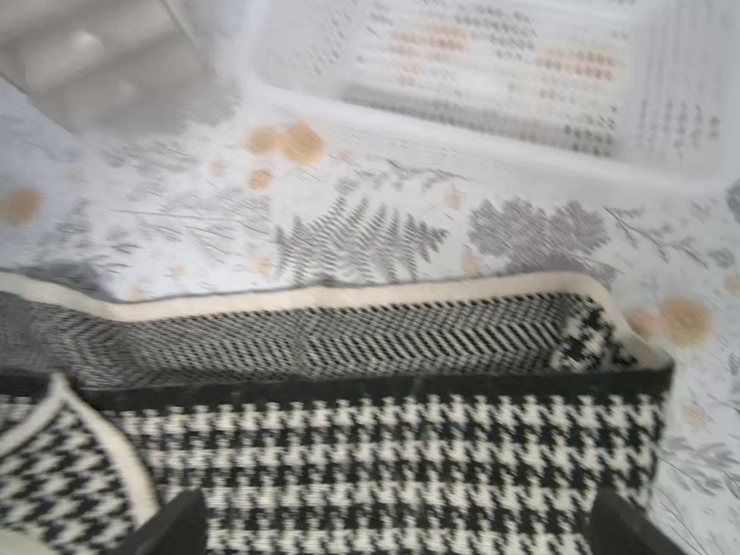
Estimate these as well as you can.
<question>Would you say the basket at [569, 52] is less than 70 cm from the gripper's fingertips?</question>
<answer>yes</answer>
